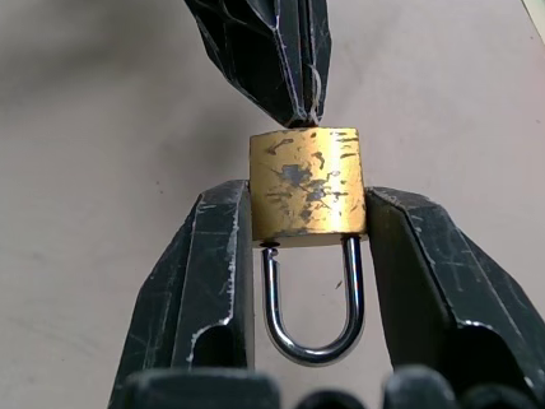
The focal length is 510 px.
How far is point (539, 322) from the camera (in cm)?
6.4
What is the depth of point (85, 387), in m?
0.126
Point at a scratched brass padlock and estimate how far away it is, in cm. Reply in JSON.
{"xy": [307, 194], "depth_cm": 10.6}
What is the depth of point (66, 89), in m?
0.171
